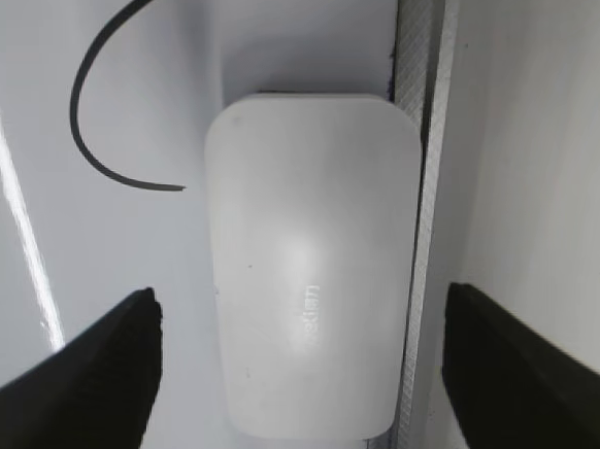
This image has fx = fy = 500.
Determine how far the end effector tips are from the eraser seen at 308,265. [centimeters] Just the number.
3.2

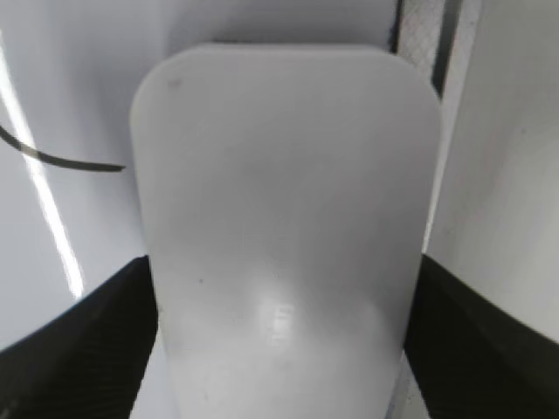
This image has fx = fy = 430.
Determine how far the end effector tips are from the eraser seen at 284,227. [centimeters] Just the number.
3.6

